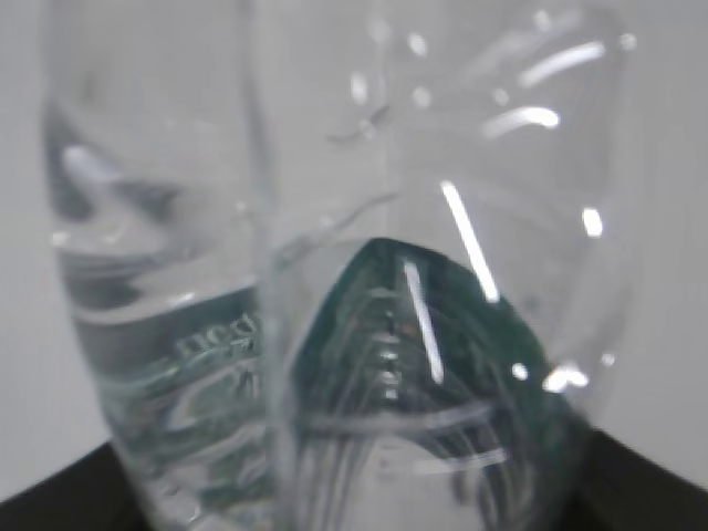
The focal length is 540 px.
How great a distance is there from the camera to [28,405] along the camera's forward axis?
14.5cm

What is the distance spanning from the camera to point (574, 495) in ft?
0.21

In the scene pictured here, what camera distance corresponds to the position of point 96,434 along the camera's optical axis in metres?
0.17

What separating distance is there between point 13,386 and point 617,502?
0.14 meters

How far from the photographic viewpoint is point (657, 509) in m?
0.06

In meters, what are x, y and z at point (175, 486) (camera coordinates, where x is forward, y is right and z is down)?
(0.074, -0.025, 0.033)

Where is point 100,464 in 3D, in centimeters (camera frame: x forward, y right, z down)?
(7.3, -3.4, 2.9)

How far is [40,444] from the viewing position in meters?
0.15

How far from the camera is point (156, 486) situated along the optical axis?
0.226ft

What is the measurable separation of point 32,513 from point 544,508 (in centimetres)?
6.3

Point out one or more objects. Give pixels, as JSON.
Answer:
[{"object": "bottle", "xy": [331, 333]}]

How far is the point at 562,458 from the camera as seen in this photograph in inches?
2.94

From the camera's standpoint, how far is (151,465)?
2.90 inches
